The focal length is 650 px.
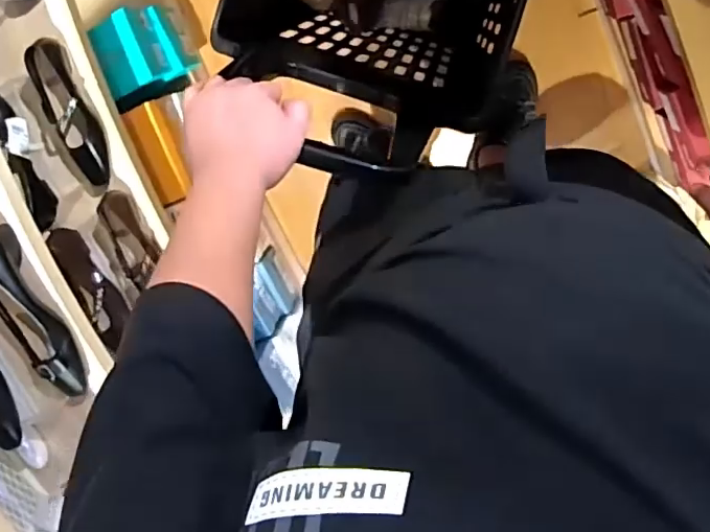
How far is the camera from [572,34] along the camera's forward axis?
122.3 centimetres

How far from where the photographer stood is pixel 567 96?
126.4 cm

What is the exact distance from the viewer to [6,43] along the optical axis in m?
0.93

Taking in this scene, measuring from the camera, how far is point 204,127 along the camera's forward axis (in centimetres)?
54.3

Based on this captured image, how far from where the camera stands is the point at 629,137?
1531mm

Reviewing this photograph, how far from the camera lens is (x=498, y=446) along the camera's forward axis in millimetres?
246
